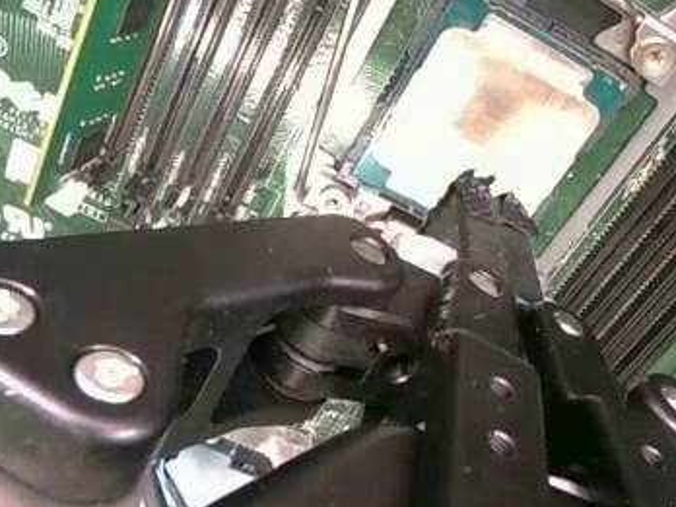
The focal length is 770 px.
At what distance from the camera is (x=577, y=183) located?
190 mm

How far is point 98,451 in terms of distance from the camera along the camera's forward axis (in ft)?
0.219

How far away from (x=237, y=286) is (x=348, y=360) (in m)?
0.024

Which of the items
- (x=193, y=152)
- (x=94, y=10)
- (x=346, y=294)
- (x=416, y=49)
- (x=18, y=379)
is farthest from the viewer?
(x=193, y=152)

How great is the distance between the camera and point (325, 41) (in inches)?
7.10

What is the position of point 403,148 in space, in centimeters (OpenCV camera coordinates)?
(1.6, -2.5, 18.4)

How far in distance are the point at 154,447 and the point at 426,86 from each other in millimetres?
124

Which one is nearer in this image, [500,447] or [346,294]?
[500,447]

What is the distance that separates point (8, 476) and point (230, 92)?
13.4 centimetres

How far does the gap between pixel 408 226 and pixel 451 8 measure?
0.187 ft

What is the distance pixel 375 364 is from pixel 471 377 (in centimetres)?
2.4

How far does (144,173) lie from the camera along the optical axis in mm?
200

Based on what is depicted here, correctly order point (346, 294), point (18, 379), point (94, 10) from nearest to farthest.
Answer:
point (18, 379), point (346, 294), point (94, 10)

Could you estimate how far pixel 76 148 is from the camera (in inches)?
7.00

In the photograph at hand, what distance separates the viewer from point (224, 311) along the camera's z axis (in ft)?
0.297

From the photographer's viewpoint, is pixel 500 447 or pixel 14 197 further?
pixel 14 197

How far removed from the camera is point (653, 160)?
18.6cm

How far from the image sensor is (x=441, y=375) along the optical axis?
0.090 metres

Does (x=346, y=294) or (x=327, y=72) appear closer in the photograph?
(x=346, y=294)

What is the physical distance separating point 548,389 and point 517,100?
87 mm

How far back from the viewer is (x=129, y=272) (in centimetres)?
8.6

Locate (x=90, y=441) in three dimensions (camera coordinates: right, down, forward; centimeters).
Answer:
(-2.0, 1.6, 6.6)

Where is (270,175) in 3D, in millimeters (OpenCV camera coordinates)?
(-17, -20, 201)
